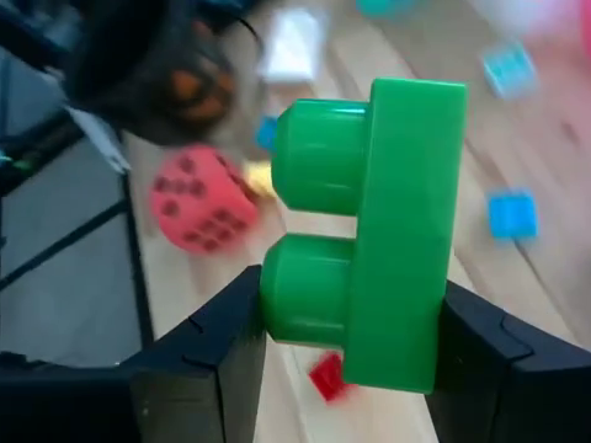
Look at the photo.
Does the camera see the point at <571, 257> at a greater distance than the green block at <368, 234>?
Yep.
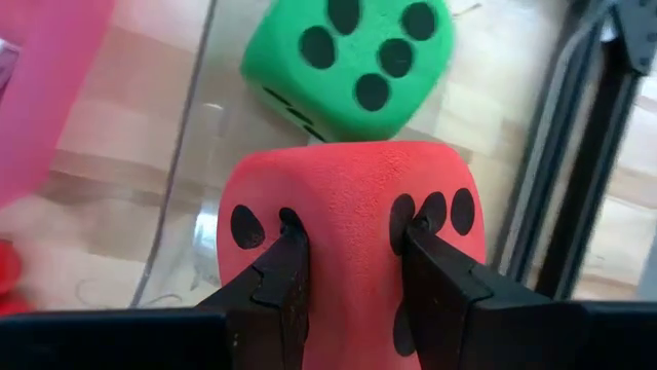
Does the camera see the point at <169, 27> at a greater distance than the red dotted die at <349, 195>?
Yep.
